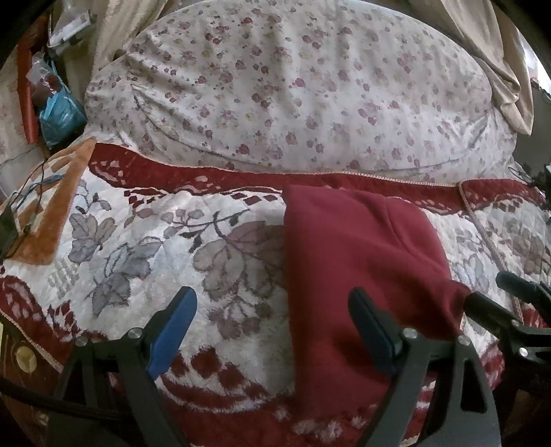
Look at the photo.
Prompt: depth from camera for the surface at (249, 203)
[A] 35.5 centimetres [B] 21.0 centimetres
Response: A

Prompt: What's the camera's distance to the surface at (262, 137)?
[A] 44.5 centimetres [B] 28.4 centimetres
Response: A

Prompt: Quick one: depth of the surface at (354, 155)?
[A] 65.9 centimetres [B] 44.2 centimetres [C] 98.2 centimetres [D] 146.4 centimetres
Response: B

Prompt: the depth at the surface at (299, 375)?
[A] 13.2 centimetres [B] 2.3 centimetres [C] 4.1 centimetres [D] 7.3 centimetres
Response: A

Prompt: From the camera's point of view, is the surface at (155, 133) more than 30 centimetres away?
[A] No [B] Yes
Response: B

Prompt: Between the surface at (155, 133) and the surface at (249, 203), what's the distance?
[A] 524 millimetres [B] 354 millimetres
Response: B

